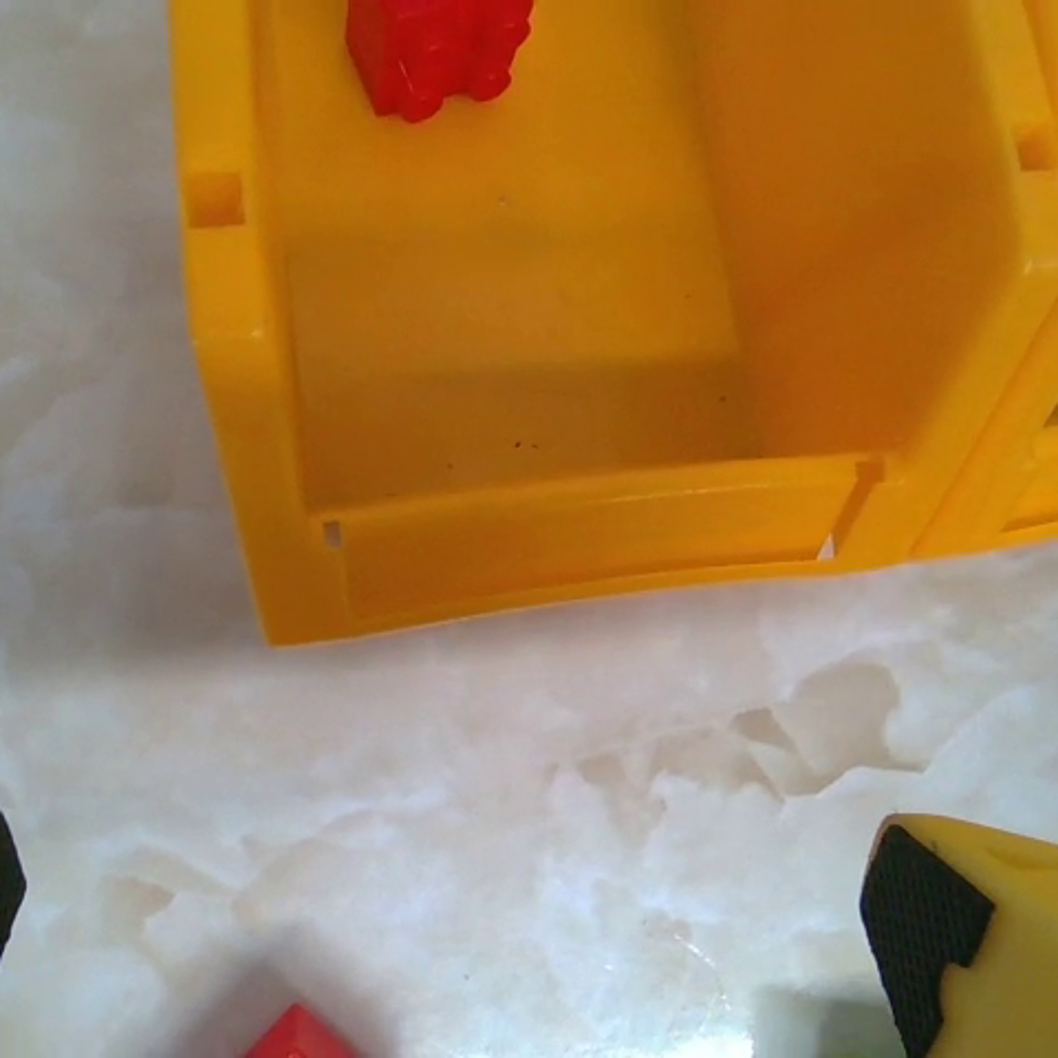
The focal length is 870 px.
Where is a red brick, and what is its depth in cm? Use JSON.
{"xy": [441, 47], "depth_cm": 16.9}
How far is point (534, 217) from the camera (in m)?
0.192
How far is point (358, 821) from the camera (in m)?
0.176
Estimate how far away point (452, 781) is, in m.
0.179
